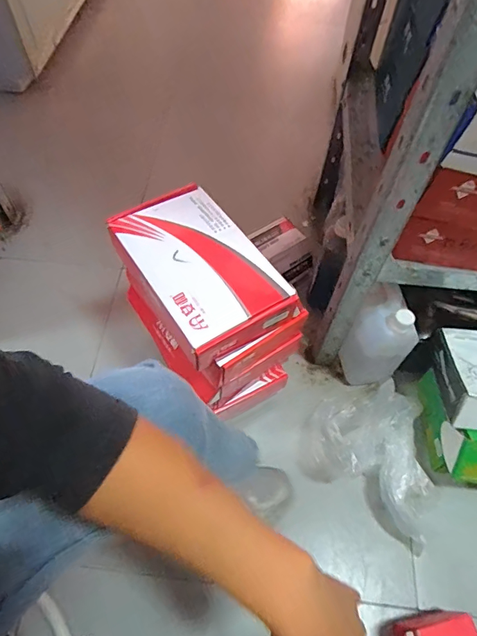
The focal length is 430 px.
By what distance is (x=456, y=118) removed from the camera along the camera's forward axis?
0.43 metres

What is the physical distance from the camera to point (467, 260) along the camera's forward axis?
23.64 inches

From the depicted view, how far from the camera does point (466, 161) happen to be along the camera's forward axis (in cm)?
45.7

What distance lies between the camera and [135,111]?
183.7 centimetres

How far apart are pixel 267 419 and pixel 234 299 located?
35.0 centimetres

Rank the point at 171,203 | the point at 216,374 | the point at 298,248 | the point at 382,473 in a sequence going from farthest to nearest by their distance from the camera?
the point at 298,248 > the point at 382,473 > the point at 171,203 > the point at 216,374

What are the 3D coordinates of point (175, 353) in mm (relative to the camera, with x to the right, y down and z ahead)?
(-99, 57, 667)

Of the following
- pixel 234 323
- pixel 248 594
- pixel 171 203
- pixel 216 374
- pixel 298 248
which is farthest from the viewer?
pixel 298 248

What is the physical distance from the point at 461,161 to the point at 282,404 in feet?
1.68

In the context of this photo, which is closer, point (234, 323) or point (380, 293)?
point (234, 323)

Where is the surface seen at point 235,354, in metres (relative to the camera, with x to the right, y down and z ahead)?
(-0.005, 0.051, 0.577)

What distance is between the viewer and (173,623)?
0.66 metres

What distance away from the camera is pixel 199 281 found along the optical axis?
560mm

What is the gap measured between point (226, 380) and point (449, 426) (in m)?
0.36

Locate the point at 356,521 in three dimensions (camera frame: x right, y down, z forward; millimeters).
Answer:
(194, 338, 705)

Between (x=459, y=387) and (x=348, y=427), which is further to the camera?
(x=348, y=427)

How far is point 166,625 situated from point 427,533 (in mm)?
450

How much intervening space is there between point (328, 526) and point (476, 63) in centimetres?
66.0

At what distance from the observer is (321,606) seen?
0.28 meters

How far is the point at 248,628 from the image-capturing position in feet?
2.10

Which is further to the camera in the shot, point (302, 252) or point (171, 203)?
point (302, 252)

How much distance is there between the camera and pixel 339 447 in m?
0.74

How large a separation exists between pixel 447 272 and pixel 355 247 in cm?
13.3
